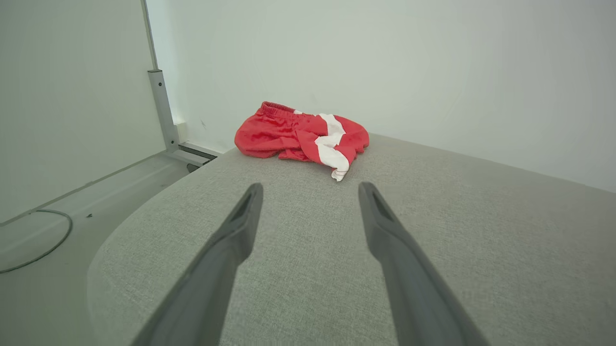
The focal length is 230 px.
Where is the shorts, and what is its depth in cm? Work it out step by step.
Location: (298, 137)
Opposite edges: (244, 122), (357, 153)
Size in pixels = √((357 - 244)² + (153 - 122)²) = 117 px
Real size ≈ 20.9 cm
Distance = focal length × real size / size in pixels = 230 × 20.9 / 117 = 41.1 cm
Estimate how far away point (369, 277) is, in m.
0.222
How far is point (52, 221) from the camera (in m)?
0.662
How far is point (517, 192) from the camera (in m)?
0.343
